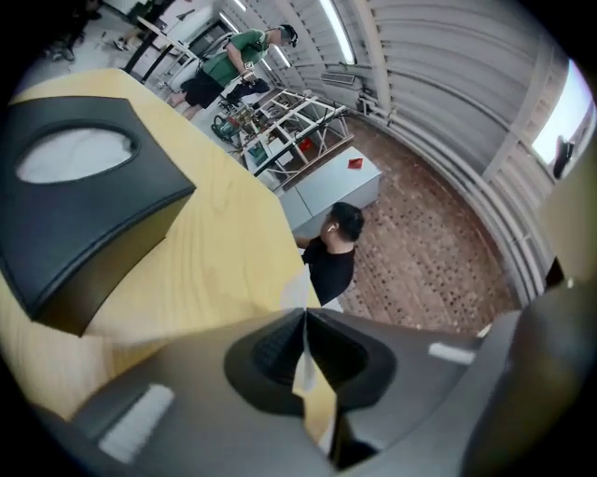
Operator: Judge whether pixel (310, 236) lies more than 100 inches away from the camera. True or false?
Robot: False.
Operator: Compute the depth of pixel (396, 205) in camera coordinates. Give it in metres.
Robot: 1.625 metres, roughly.
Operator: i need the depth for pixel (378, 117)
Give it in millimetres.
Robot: 1798 millimetres or so.
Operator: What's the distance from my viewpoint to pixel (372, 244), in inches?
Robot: Looks like 65.3 inches.
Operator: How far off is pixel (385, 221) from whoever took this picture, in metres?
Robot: Estimated at 1.648 metres.
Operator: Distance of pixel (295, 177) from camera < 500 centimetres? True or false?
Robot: True.
